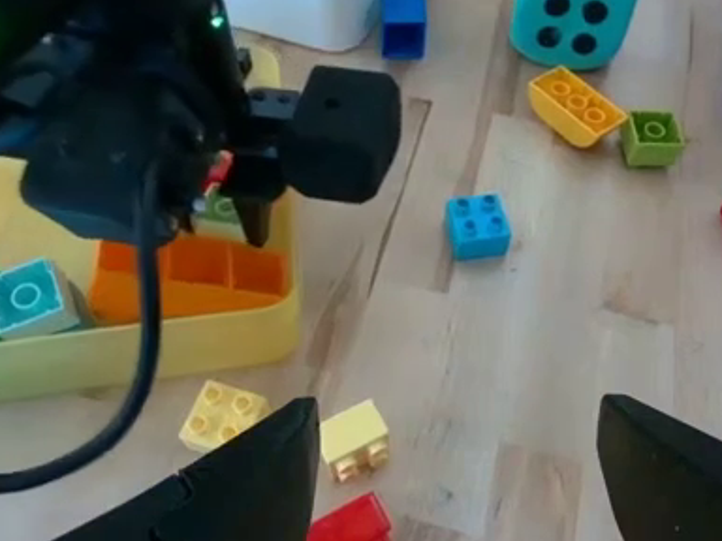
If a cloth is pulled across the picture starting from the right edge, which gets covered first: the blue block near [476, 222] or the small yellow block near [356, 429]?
The blue block.
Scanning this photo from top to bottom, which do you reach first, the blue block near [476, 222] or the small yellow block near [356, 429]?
The blue block.
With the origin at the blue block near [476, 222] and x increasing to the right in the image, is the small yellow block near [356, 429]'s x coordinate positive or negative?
Negative.
